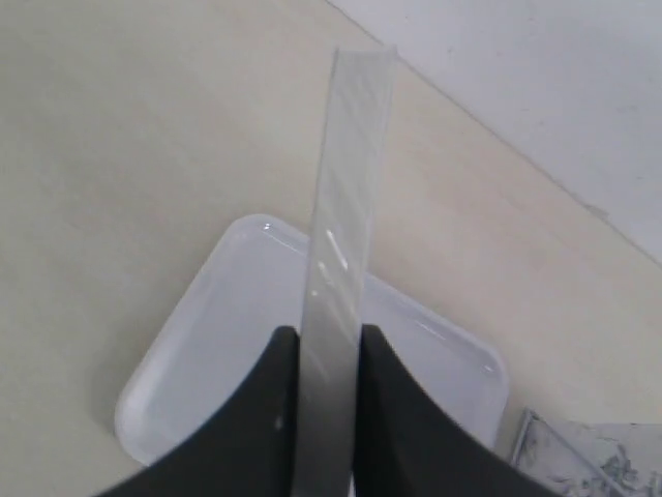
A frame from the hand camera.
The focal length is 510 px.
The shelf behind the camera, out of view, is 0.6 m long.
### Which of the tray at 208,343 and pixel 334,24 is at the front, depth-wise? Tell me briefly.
Looks like the tray at 208,343.

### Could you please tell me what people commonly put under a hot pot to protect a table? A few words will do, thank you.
A trivet or heat mat

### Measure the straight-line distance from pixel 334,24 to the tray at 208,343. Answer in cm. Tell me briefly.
Around 34.0 cm.

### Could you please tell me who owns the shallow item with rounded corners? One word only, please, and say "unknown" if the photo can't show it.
Unknown

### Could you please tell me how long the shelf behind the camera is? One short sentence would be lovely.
The shelf behind the camera is 0.6 m long.

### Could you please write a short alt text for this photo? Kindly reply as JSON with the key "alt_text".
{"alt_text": "A robot gripper with black fingers and a long pale strip above a whitish tray on a beige surface"}

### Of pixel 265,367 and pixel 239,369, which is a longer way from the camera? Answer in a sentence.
It would be pixel 239,369.

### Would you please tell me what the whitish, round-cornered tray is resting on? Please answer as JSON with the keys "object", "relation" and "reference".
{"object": "whitish tray", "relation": "on", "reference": "beige surface"}

